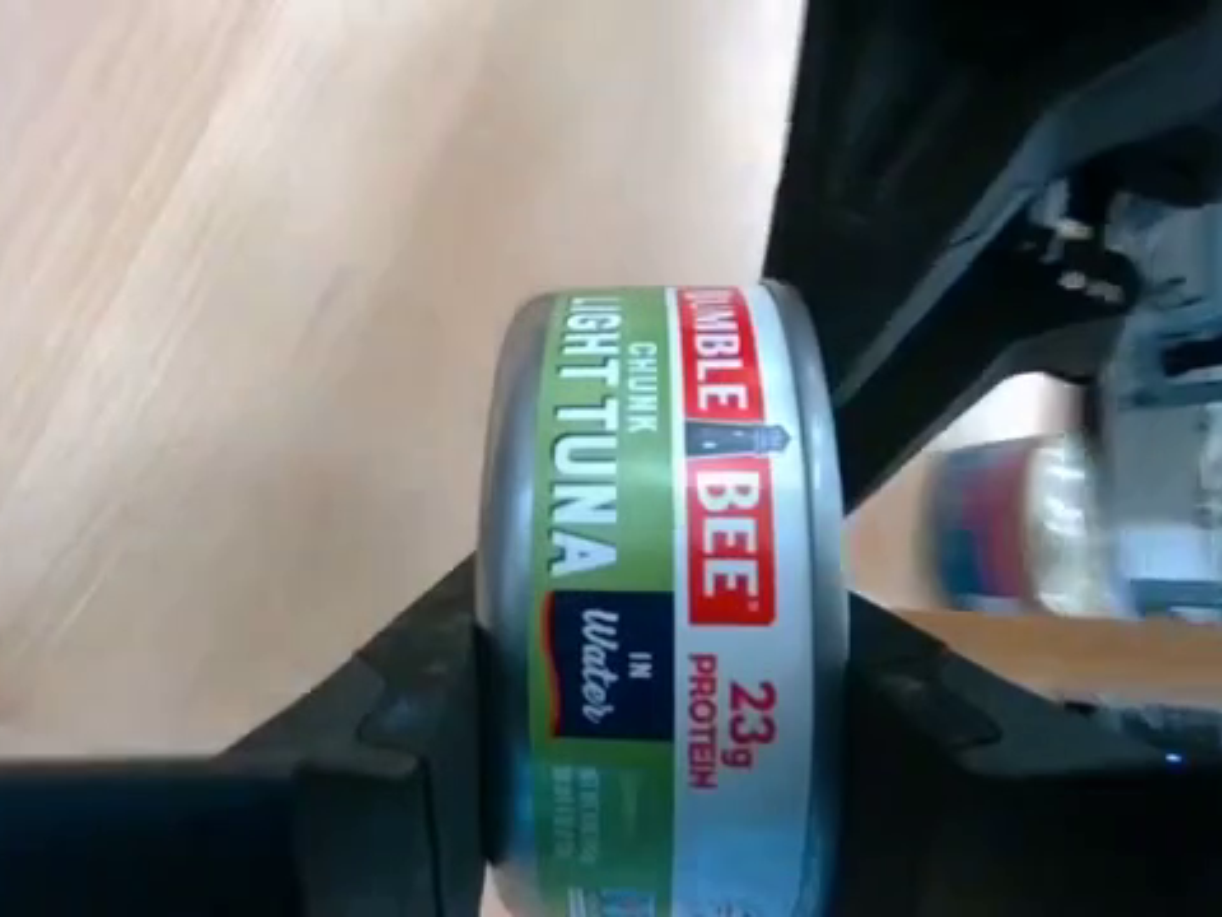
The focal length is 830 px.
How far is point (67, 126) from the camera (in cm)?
14.3
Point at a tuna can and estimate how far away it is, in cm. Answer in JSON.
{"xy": [663, 587], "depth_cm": 7.7}
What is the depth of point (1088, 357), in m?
0.18
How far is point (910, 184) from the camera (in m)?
0.12
